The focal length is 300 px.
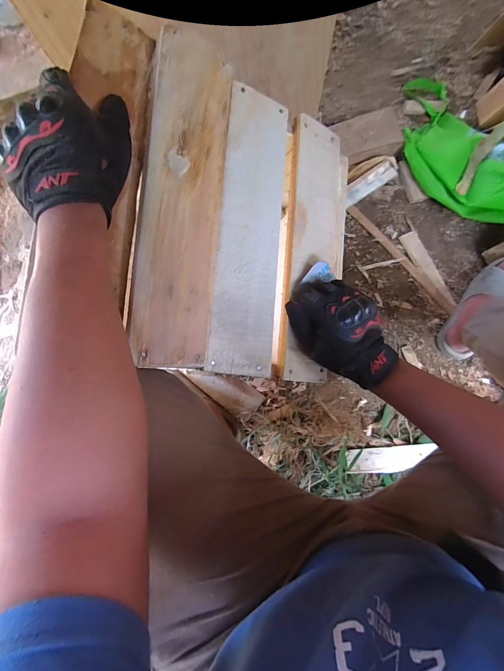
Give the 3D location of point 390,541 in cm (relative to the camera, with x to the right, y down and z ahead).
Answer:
(15.5, 23.2, 33.8)

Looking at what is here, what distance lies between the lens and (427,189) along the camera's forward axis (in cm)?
83.5

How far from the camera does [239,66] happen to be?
53.1 centimetres

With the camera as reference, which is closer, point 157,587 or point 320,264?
point 157,587

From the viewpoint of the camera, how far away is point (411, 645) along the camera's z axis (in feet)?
0.746

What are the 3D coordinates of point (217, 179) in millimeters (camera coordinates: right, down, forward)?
(-41, -187, 361)

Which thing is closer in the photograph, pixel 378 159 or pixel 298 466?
pixel 298 466

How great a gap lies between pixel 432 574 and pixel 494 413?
167mm

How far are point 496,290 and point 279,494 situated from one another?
0.722 m

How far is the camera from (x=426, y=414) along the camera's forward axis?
346 millimetres

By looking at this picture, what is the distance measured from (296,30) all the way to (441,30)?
858 millimetres

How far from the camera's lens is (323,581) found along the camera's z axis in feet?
0.928

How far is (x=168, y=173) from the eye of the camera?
325 millimetres

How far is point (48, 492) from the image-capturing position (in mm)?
196

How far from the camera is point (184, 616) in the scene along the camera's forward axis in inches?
10.98

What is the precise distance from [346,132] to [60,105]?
83.6 centimetres

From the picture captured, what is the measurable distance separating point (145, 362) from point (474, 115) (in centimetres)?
119.1

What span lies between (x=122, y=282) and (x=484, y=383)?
88.2 cm

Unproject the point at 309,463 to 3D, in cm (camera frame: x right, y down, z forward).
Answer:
(14.0, 31.3, 73.3)

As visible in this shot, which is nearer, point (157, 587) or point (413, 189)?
point (157, 587)

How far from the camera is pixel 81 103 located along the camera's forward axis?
268 millimetres

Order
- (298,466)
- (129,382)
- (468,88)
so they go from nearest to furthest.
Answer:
(129,382), (298,466), (468,88)

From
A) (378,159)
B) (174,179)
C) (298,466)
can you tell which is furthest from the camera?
(378,159)
